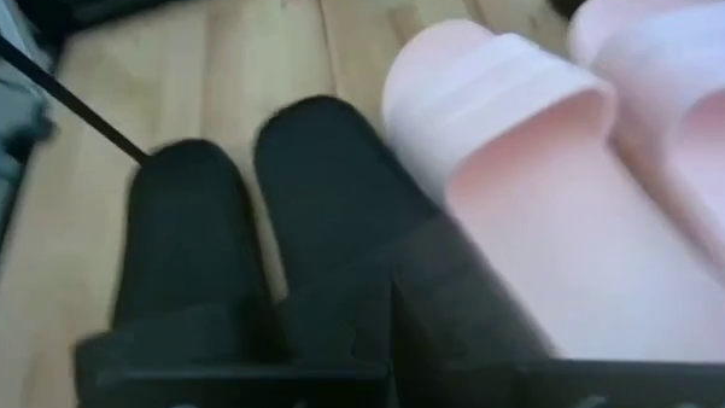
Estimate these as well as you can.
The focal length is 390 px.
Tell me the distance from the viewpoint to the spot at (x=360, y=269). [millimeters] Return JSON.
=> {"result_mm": 162}
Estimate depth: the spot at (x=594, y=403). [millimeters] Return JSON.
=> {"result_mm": 36}
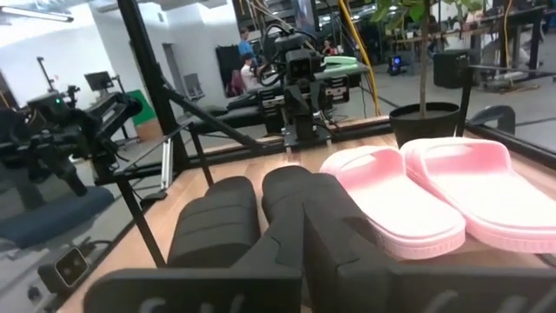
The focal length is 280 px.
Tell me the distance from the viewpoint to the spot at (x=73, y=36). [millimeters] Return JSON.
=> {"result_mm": 4230}
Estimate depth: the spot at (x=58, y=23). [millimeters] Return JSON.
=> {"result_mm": 4123}
